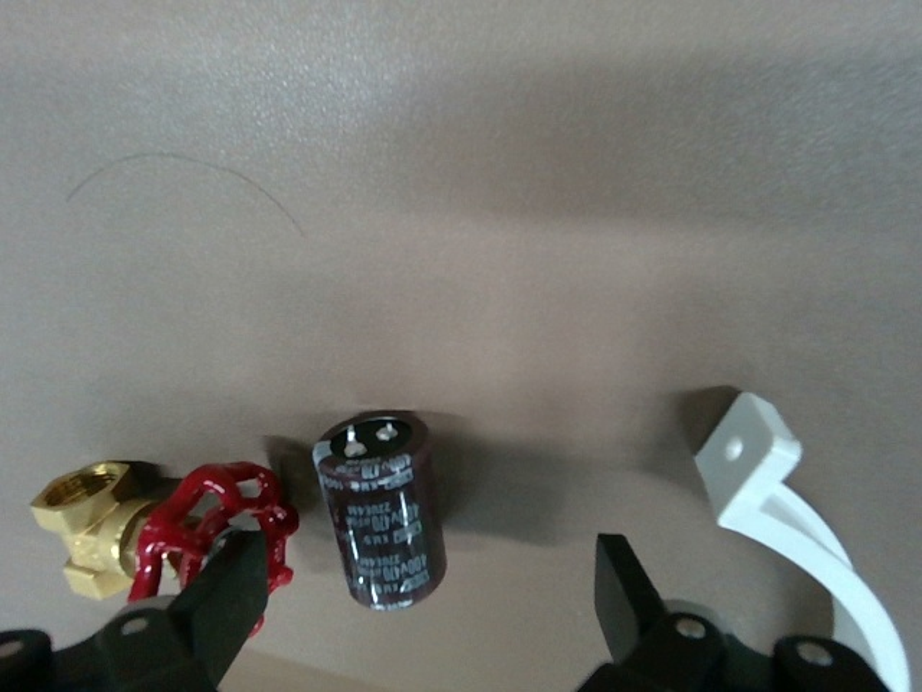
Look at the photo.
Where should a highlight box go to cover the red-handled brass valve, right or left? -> left
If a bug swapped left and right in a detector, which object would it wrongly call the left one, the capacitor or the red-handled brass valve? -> the capacitor
